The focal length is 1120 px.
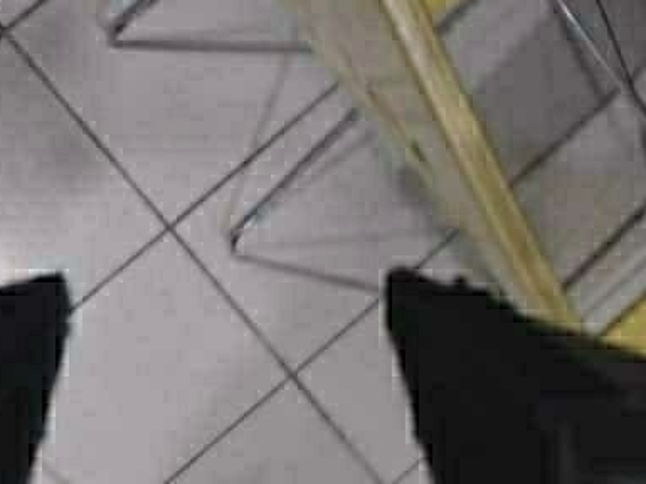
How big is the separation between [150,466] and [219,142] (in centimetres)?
38.6

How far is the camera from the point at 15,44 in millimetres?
1031

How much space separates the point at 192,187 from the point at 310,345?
254mm

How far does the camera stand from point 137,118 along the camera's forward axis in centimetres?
111.5

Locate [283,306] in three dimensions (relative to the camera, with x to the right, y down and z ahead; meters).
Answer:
(-0.045, 0.074, 1.276)

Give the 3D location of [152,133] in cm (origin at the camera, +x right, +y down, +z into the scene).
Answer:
(-17.3, -11.1, 112.7)

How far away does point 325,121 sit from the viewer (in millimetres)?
1203

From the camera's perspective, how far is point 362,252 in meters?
1.280

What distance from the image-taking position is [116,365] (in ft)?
3.922

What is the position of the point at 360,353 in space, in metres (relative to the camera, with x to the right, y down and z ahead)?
(0.045, 0.133, 1.325)

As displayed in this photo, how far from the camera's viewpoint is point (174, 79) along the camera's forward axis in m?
1.117

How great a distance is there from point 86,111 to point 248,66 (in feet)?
0.573

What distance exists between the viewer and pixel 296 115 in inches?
46.90

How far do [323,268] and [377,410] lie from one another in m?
0.216

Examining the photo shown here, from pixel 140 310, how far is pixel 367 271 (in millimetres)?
275

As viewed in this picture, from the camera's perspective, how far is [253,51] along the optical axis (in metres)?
1.144

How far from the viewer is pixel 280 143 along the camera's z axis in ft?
3.927

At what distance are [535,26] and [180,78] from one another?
15.32 inches
